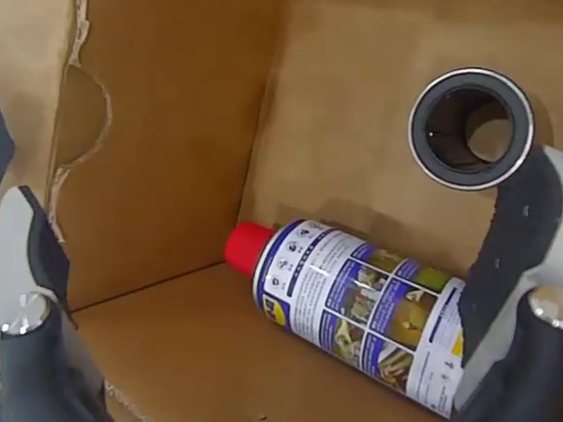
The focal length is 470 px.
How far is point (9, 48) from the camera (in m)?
0.24
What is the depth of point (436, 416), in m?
0.22
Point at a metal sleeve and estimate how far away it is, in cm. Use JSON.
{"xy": [470, 128], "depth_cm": 24.3}
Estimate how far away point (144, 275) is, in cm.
28.2
